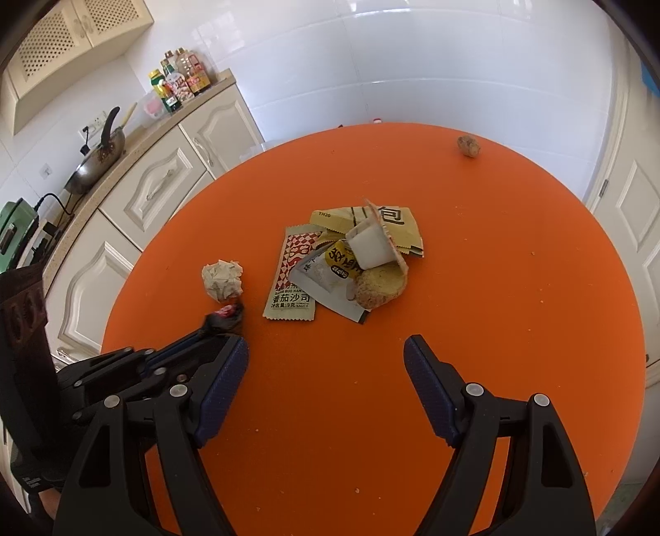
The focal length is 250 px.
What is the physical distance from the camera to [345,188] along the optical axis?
0.696 feet

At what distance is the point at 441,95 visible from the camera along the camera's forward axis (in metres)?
0.66

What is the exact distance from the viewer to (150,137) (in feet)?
1.72

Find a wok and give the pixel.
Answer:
(98, 158)

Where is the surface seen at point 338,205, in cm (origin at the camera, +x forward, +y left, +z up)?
(20.2, -1.3, 5.3)

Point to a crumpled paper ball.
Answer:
(222, 278)

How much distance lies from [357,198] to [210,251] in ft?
0.47

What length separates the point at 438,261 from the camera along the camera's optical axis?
0.482ft

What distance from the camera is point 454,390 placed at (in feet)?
0.22

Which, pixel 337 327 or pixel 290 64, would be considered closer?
pixel 337 327

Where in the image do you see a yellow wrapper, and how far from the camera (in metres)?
(396, 225), 0.150 metres

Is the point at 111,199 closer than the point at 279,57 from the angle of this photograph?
Yes

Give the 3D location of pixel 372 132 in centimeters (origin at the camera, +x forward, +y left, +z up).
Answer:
(25.9, -5.8, 16.0)

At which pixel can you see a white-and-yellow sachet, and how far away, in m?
(330,276), 0.152 m

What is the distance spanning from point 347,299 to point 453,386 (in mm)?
86

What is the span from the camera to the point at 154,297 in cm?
21.5

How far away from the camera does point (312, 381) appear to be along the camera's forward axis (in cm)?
13.0

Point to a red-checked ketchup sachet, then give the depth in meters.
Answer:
[290,301], 0.160 meters

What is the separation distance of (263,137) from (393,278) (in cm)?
111.2

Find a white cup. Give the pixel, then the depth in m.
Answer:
(371, 245), 0.129 m

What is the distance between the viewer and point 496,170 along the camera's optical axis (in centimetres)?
17.4

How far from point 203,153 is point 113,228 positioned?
1.330 ft

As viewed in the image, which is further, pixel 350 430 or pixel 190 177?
pixel 190 177
